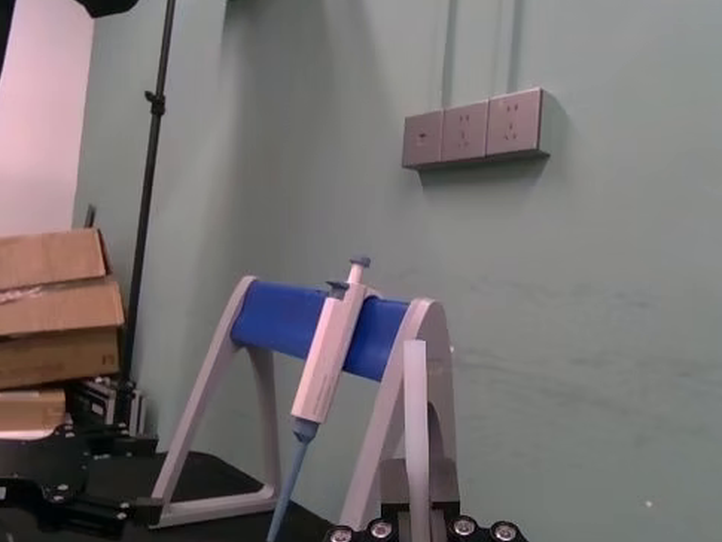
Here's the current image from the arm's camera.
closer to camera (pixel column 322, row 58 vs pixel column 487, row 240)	pixel column 487, row 240
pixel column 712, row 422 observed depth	62 cm
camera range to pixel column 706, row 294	64 cm
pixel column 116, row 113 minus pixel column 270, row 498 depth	153 cm
